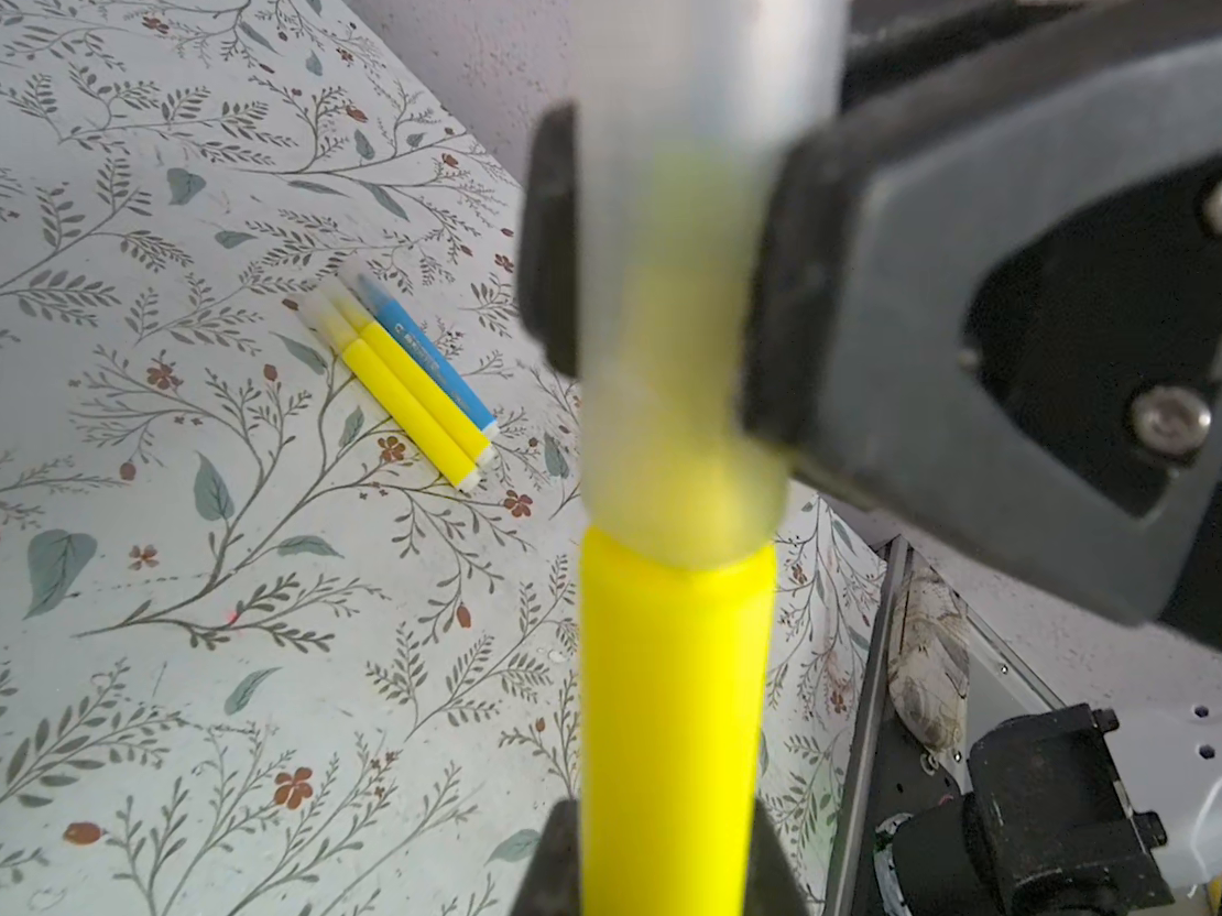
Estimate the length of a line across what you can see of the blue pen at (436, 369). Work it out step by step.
Physical size ~ 12.9 cm
Edge pixels: (350, 267), (491, 434)
Size in the image = sqrt((491 - 350)**2 + (434 - 267)**2) = 219 px
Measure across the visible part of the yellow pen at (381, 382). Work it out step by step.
Physical size ~ 13.4 cm
Edge pixels: (305, 298), (473, 484)
Size in the image = sqrt((473 - 305)**2 + (484 - 298)**2) = 251 px
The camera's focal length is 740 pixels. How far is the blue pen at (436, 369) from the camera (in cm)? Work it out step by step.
Distance from the camera = focal length * physical size / size in the image = 740 * 12.9 / 219 = 43.6 cm
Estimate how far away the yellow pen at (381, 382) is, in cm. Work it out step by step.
Distance from the camera = focal length * physical size / size in the image = 740 * 13.4 / 251 = 39.5 cm
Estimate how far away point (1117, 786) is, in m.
0.344
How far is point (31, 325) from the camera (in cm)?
30.7
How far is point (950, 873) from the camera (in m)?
0.373
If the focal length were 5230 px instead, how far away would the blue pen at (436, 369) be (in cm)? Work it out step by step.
Distance from the camera = focal length * physical size / size in the image = 5230 * 12.9 / 219 = 308.1 cm
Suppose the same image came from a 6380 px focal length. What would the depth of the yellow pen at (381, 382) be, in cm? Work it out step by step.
Distance from the camera = focal length * physical size / size in the image = 6380 * 13.4 / 251 = 340.6 cm
